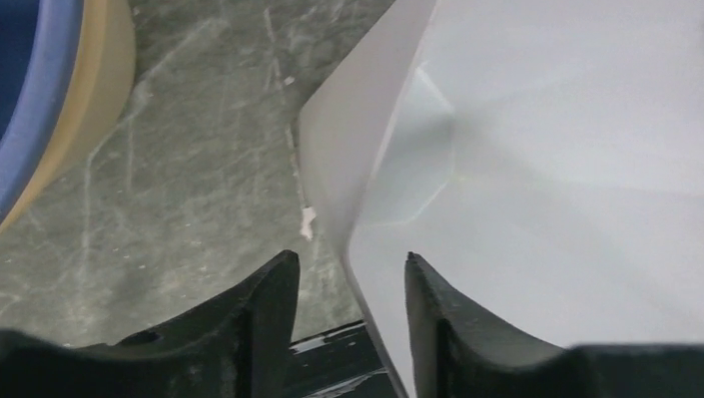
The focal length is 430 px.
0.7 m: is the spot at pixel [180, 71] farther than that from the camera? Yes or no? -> No.
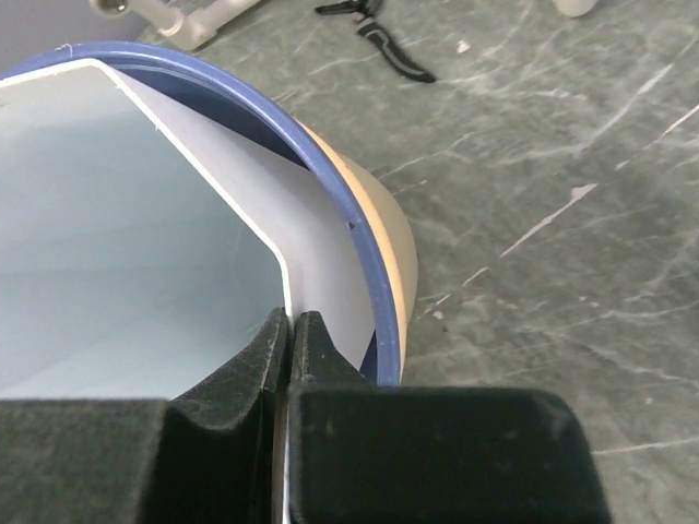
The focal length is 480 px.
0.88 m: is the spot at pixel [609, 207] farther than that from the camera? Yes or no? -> No.
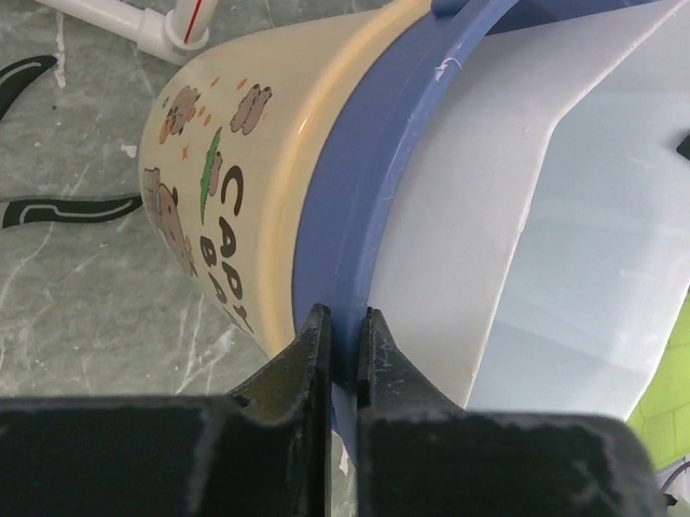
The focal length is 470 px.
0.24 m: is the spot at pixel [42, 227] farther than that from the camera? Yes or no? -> Yes.
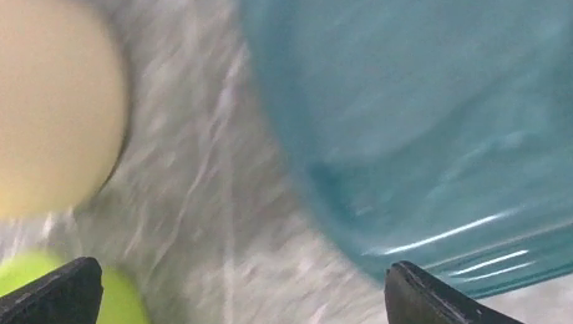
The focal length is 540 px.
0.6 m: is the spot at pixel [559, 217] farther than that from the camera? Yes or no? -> No.
